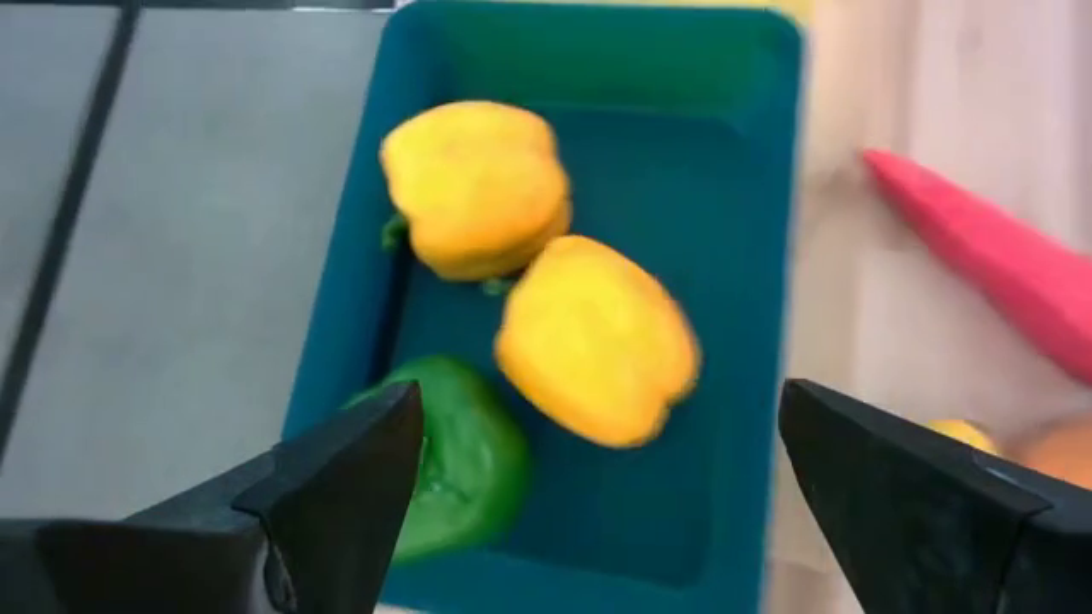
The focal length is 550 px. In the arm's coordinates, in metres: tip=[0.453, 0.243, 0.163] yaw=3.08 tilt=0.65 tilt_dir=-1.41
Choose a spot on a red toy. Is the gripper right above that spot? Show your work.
Red toy: at (1029, 273)
Spot straight below the gripper: (626, 439)
Offset right in the image: about 0.169 m
Offset up in the image: about 0.067 m
Image right, in the arm's axes = (cos(yaw), sin(yaw)) = (cos(3.08), sin(3.08)) = (-0.998, 0.062)
Image up, in the arm's axes = (-sin(yaw), cos(yaw)) = (-0.062, -0.998)
Move = offset right * image right + offset up * image up = 0.169 * (-0.998, 0.062) + 0.067 * (-0.062, -0.998) = (-0.173, -0.056) m
Goal = tip + move = (0.453, 0.243) + (-0.173, -0.056) = (0.280, 0.187) m
Distance to move = sqrt((-0.173)^2 + (-0.056)^2) = 0.182 m
Lined up (within 0.02 m)? 0.182 >= 0.02, so no
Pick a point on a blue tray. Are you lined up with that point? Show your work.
Blue tray: at (661, 86)
Spot straight below the gripper: (626, 439)
Offset right in the image: about 0.024 m
Offset up in the image: about 0.177 m
Image right, in the arm's axes = (cos(yaw), sin(yaw)) = (cos(3.08), sin(3.08)) = (-0.998, 0.062)
Image up, in the arm's axes = (-sin(yaw), cos(yaw)) = (-0.062, -0.998)
Move = offset right * image right + offset up * image up = 0.024 * (-0.998, 0.062) + 0.177 * (-0.062, -0.998) = (-0.035, -0.175) m
Goal = tip + move = (0.453, 0.243) + (-0.035, -0.175) = (0.418, 0.068) m
Distance to move = sqrt((-0.035)^2 + (-0.175)^2) = 0.178 m
Lined up (within 0.02 m)? 0.178 >= 0.02, so no
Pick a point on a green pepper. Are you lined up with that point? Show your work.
Green pepper: at (475, 457)
Spot straight below the gripper: (626, 439)
Offset right in the image: about -0.052 m
Offset up in the image: about -0.006 m
Image right, in the arm's axes = (cos(yaw), sin(yaw)) = (cos(3.08), sin(3.08)) = (-0.998, 0.062)
Image up, in the arm's axes = (-sin(yaw), cos(yaw)) = (-0.062, -0.998)
Move = offset right * image right + offset up * image up = -0.052 * (-0.998, 0.062) + (-0.006) * (-0.062, -0.998) = (0.052, 0.003) m
Goal = tip + move = (0.453, 0.243) + (0.052, 0.003) = (0.505, 0.246) m
Distance to move = sqrt(0.052^2 + 0.003^2) = 0.052 m
Lined up (within 0.02 m)? 0.052 >= 0.02, so no
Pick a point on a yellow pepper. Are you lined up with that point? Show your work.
Yellow pepper: at (598, 350)
Spot straight below the gripper: (626, 439)
Offset right in the image: about -0.008 m
Offset up in the image: about 0.032 m
Image right, in the arm's axes = (cos(yaw), sin(yaw)) = (cos(3.08), sin(3.08)) = (-0.998, 0.062)
Image up, in the arm's axes = (-sin(yaw), cos(yaw)) = (-0.062, -0.998)
Move = offset right * image right + offset up * image up = -0.008 * (-0.998, 0.062) + 0.032 * (-0.062, -0.998) = (0.006, -0.032) m
Goal = tip + move = (0.453, 0.243) + (0.006, -0.032) = (0.459, 0.211) m
Distance to move = sqrt(0.006^2 + (-0.032)^2) = 0.033 m
Lined up (within 0.02 m)? 0.033 >= 0.02, so no
